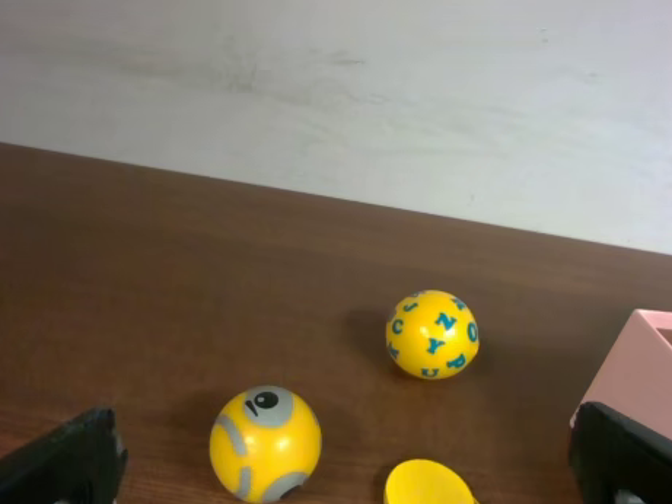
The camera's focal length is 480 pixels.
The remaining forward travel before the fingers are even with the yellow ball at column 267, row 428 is 0.10 m.
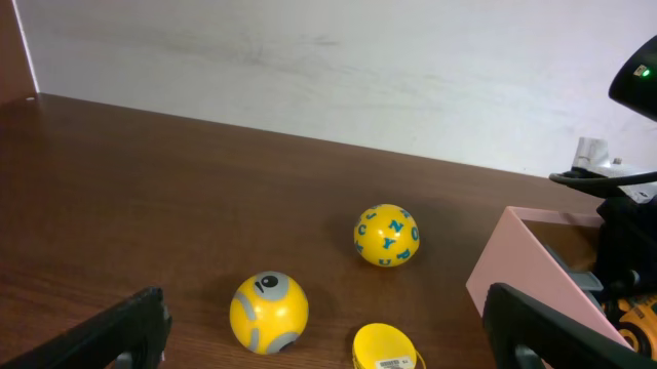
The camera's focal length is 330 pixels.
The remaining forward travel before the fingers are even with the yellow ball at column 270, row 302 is 0.10 m.
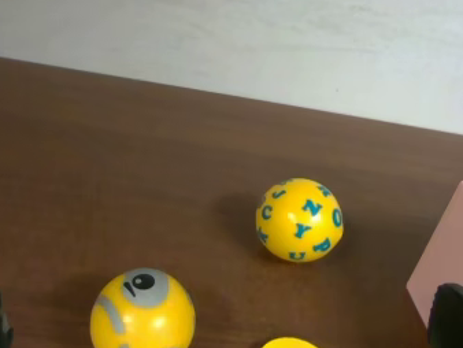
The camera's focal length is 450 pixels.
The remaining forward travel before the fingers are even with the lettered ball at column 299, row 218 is 0.19 m.
